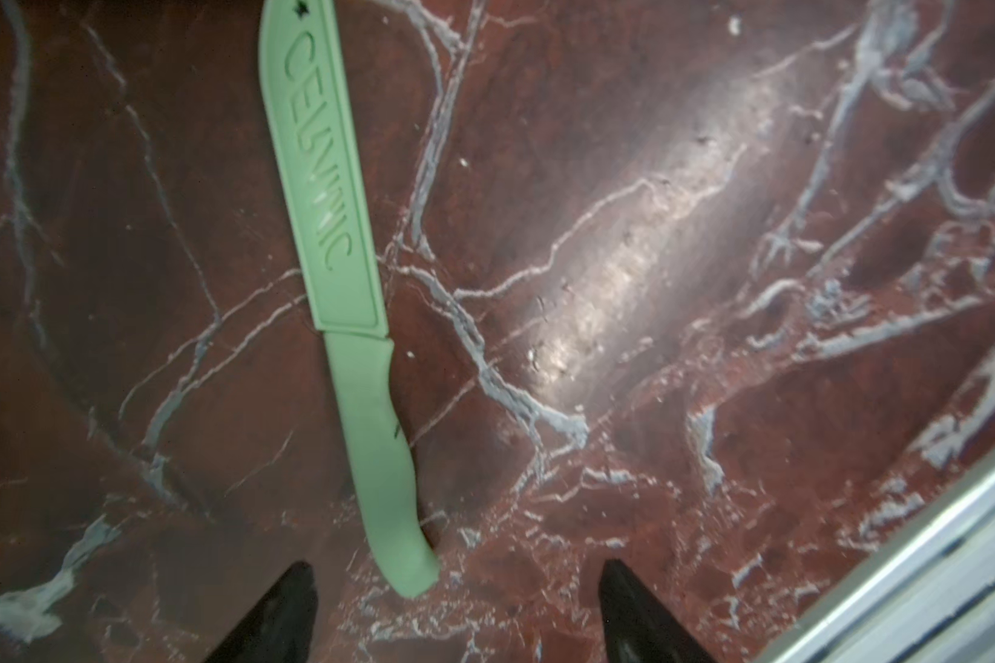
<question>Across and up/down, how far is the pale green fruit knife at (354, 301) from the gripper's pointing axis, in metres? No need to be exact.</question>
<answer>Go 0.03 metres to the left and 0.05 metres up.</answer>
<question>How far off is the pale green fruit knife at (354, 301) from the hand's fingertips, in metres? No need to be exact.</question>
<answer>It measures 0.07 metres.</answer>
